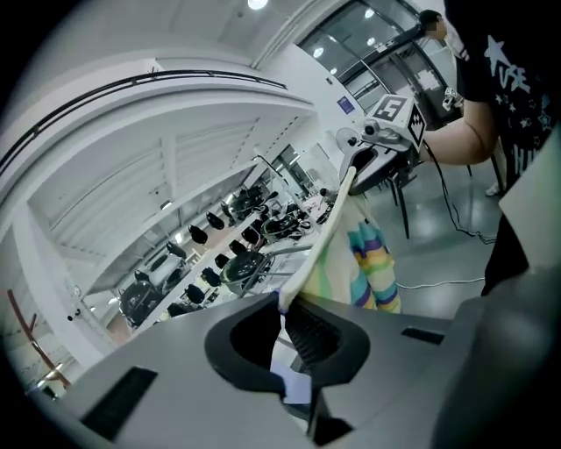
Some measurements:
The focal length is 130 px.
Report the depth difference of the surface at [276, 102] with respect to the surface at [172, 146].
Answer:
By about 0.64 m.
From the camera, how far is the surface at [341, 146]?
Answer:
It's about 3.23 m away.
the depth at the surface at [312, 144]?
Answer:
It's about 3.87 m away.
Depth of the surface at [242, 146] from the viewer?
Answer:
It's 3.09 m away.
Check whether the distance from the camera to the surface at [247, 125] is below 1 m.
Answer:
no
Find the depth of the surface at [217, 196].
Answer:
1.52 m or so.
